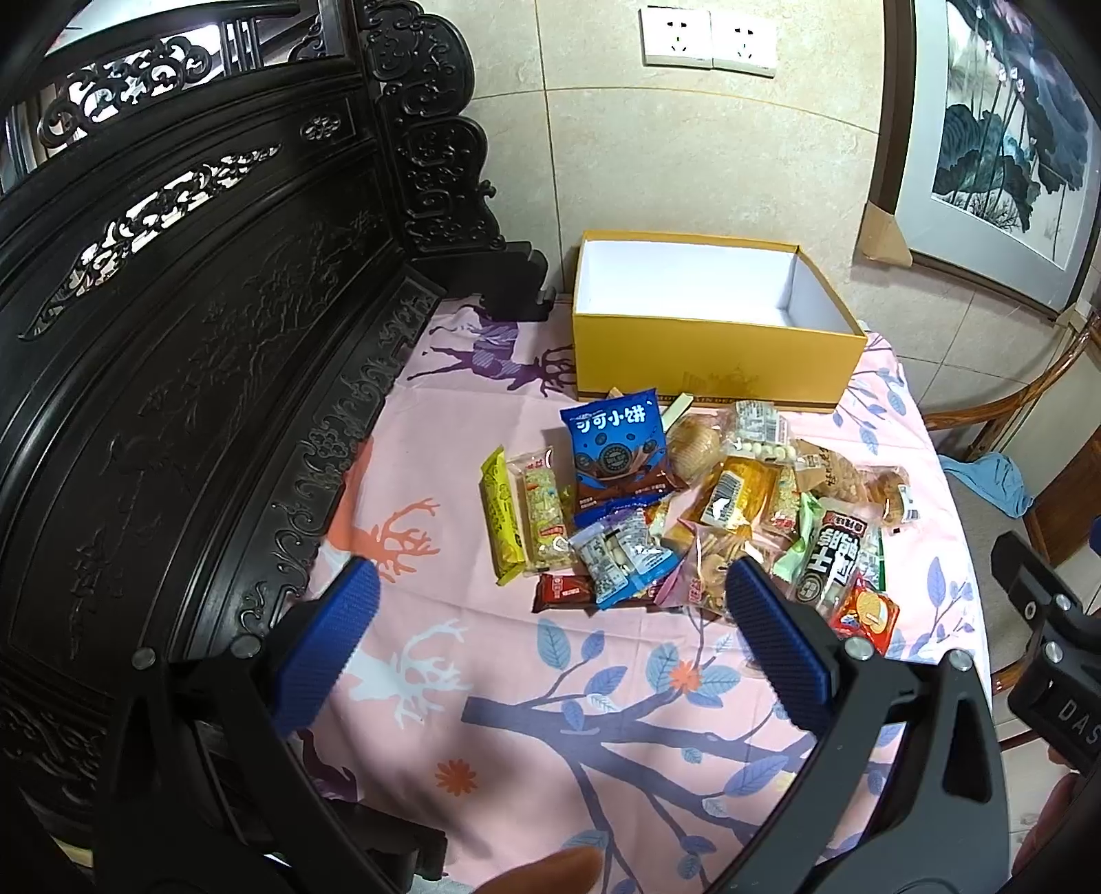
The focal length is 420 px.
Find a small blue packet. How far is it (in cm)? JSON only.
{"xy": [621, 461], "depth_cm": 36.1}
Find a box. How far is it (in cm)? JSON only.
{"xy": [647, 321], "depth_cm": 38.6}
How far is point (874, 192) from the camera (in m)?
0.40
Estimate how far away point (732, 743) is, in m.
0.24
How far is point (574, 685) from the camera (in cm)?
28.9
